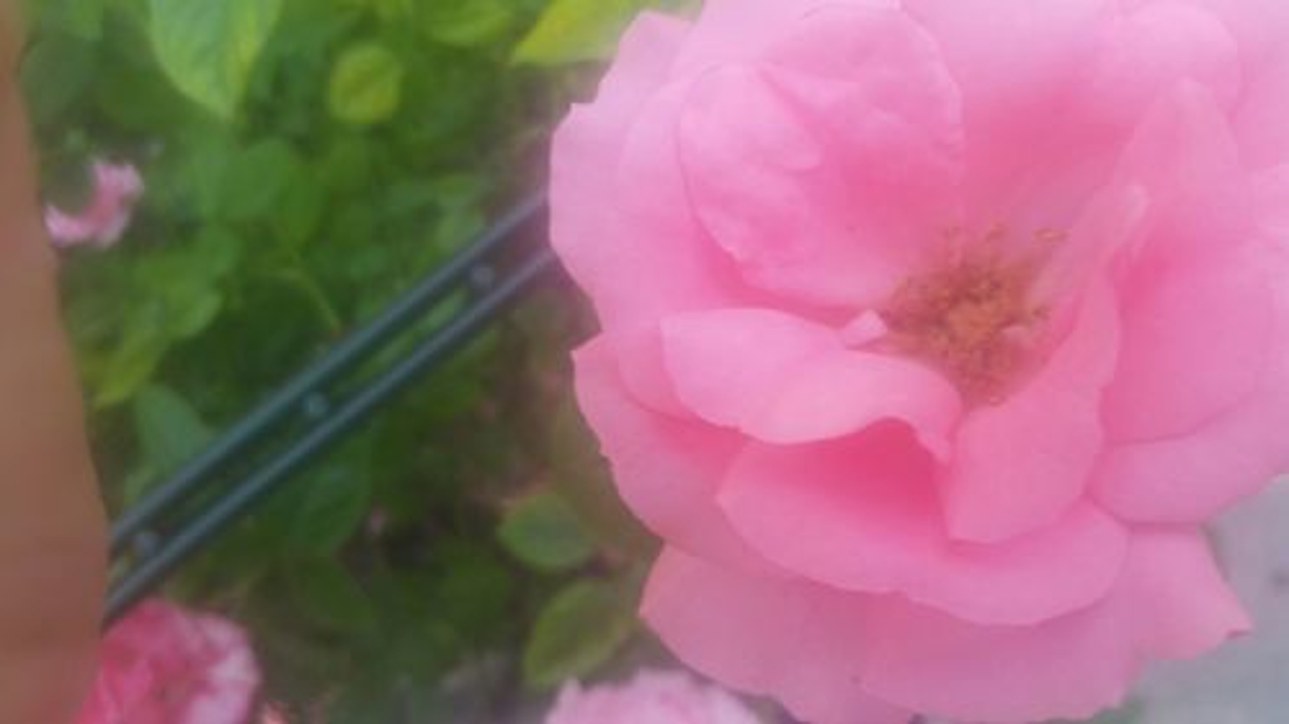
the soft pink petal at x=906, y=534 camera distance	406 millimetres
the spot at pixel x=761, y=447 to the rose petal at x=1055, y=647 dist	42 millimetres
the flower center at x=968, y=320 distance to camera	429 millimetres
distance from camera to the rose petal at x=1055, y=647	406 millimetres
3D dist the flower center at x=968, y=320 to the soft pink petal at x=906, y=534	35 millimetres
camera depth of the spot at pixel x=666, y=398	412 millimetres
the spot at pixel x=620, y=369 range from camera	418 millimetres
